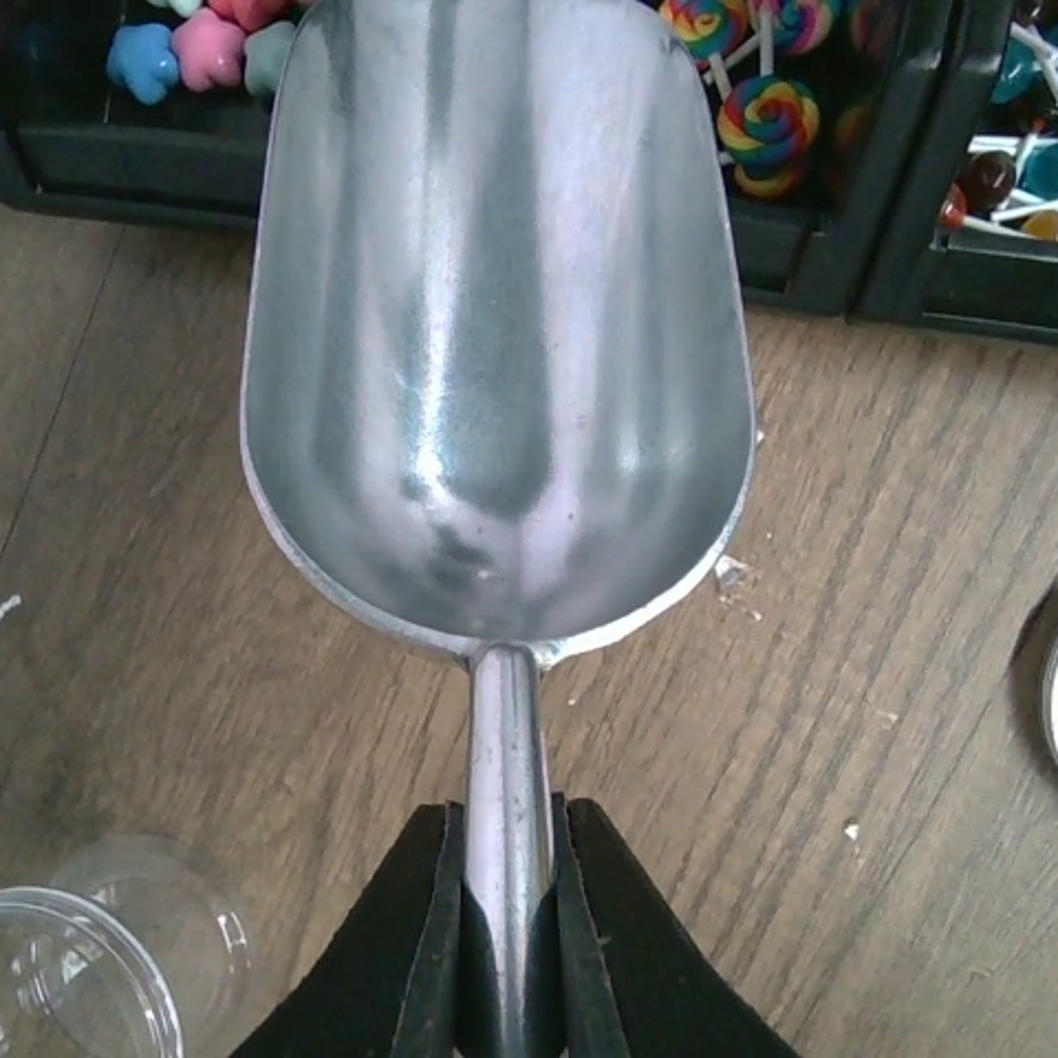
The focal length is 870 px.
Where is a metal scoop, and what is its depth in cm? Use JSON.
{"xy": [497, 331], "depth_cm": 11.0}
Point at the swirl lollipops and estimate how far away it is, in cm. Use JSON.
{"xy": [772, 115], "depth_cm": 23.4}
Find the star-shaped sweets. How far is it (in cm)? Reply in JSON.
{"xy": [203, 47], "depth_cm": 25.6}
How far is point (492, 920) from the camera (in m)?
0.069
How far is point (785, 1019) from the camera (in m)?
0.250
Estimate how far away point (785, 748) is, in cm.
25.0
